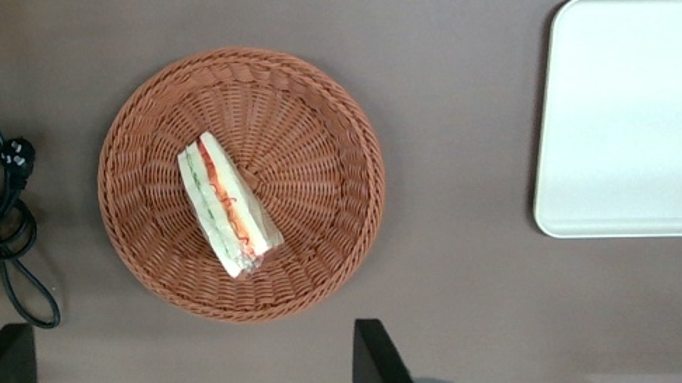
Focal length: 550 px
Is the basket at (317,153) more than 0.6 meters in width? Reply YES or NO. NO.
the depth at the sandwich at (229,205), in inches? 20.4 inches.
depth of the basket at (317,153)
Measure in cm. Close to 59.0 centimeters.
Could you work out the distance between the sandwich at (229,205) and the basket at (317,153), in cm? It comes to 12.5 centimeters.
